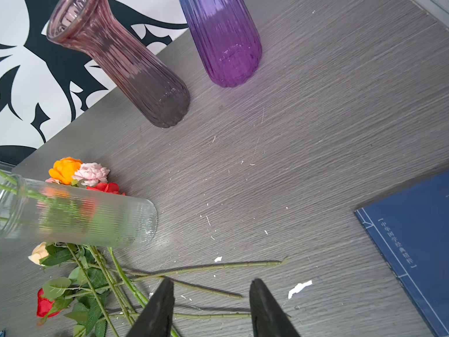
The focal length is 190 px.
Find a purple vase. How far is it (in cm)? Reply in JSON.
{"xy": [224, 32], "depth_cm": 27.9}
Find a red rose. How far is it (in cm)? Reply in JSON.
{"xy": [44, 303], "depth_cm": 37.8}
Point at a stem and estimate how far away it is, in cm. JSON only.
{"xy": [75, 257], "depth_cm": 40.0}
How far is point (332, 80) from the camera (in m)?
0.29
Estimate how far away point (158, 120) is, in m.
0.39
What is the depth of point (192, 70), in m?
0.43
